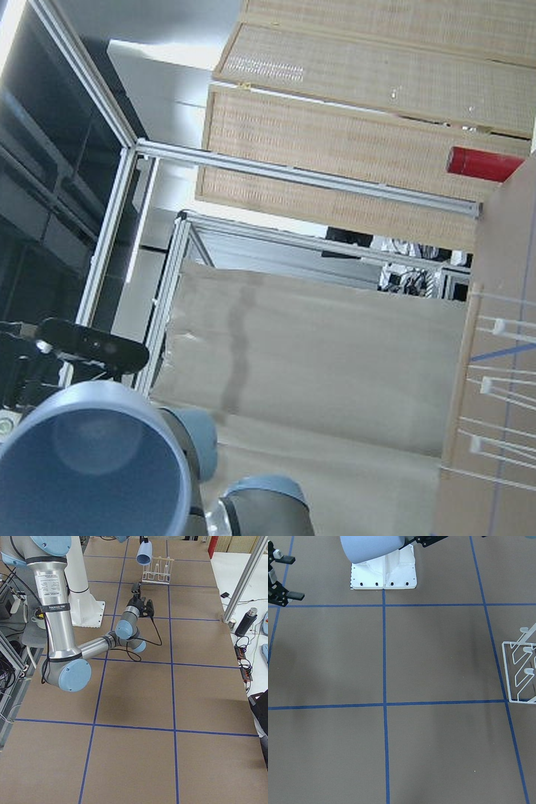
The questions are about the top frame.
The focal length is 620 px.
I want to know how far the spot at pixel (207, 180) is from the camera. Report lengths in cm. about 209.9 centimetres
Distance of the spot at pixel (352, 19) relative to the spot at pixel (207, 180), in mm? about 784 millimetres
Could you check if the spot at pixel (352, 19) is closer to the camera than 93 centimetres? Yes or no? no
